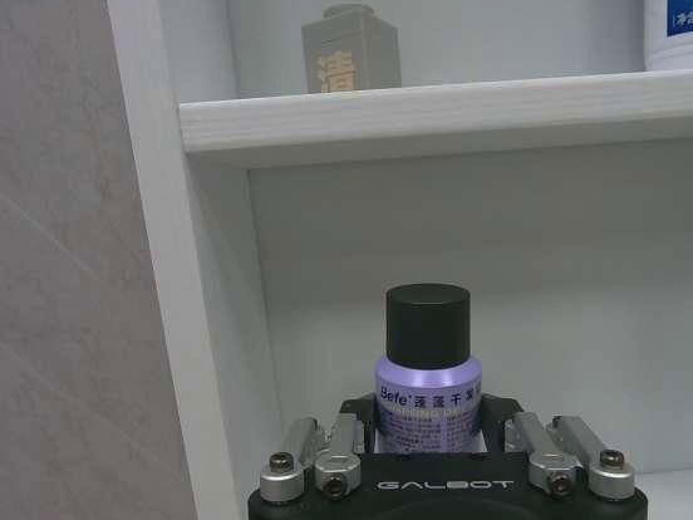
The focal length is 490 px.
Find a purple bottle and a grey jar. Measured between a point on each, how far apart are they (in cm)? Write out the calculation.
Purple bottle: pixel (427, 364), depth: about 19.4 cm
Grey jar: pixel (349, 50), depth: about 20.5 cm
Gap in the image plane: about 13.4 cm
Depth gap = 20.5 - 19.4 = 1.1 cm
Distance = sqrt(gap in the image plane^2 + depth gap^2) = sqrt(13.4^2 + 1.1^2) = 13.4 cm
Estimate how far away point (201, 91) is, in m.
0.20
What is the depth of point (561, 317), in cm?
29.1
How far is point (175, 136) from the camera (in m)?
0.18
